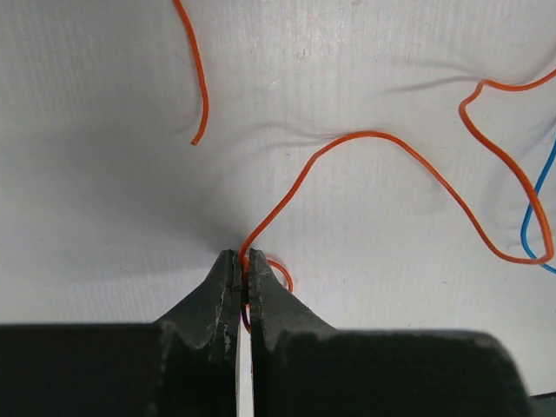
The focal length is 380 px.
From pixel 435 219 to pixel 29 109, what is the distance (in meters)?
0.16

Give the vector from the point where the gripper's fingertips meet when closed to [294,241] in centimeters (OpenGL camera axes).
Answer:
(2.0, 0.5, -1.1)

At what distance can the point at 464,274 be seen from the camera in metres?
0.19

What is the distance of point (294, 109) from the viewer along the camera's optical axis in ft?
0.44

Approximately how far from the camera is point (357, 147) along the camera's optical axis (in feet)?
0.48

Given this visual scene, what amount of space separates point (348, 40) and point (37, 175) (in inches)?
4.61

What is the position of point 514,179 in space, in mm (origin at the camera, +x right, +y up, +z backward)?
(101, 13, -168)

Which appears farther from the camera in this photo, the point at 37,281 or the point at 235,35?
the point at 37,281

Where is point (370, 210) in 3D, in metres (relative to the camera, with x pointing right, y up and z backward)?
(0.038, -0.001, -0.160)

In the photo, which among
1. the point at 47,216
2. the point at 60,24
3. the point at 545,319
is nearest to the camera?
the point at 60,24

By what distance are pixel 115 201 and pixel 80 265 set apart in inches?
1.28

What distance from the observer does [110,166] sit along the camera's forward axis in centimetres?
12.9

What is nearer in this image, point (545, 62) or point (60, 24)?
point (60, 24)

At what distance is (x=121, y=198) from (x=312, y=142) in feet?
0.24

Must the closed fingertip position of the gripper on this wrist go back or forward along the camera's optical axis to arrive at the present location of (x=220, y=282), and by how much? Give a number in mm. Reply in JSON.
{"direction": "back", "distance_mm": 46}

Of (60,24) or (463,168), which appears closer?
(60,24)

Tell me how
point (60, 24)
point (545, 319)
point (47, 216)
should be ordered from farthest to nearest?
point (545, 319) → point (47, 216) → point (60, 24)

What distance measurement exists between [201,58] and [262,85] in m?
0.02

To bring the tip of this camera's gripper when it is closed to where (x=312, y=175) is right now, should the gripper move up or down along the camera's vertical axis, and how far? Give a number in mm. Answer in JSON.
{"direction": "up", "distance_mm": 32}

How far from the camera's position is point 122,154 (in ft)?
0.42

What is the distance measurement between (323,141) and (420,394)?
119 mm

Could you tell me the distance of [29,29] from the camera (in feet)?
0.35

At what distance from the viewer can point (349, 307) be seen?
0.18m

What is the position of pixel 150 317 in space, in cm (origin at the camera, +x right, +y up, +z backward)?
(-5.7, -4.8, -16.2)

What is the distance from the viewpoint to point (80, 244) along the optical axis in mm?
140

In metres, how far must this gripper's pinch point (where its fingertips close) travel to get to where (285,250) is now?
0.02

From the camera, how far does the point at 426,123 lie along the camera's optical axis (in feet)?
0.49
